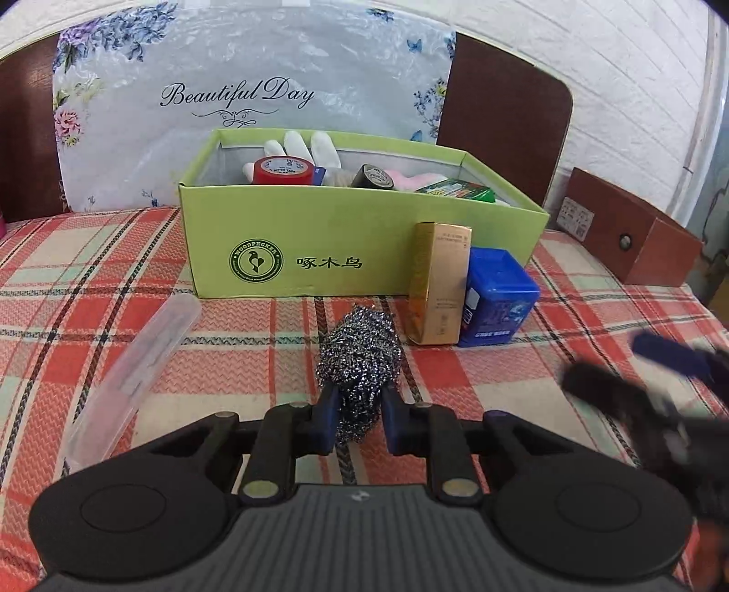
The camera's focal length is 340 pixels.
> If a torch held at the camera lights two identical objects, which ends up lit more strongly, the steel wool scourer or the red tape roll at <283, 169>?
The steel wool scourer
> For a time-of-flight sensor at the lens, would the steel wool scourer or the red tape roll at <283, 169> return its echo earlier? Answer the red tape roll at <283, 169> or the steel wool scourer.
The steel wool scourer
